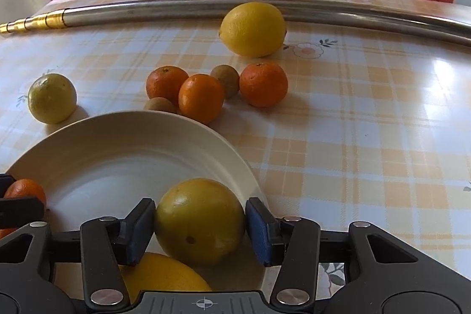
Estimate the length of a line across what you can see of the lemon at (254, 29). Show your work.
Real size ≈ 6.2 cm
Edge pixels: (219, 29), (286, 29)
Apparent size = 286 - 219 = 67 px
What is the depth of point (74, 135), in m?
0.226
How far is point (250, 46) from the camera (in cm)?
27.8
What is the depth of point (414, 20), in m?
0.278
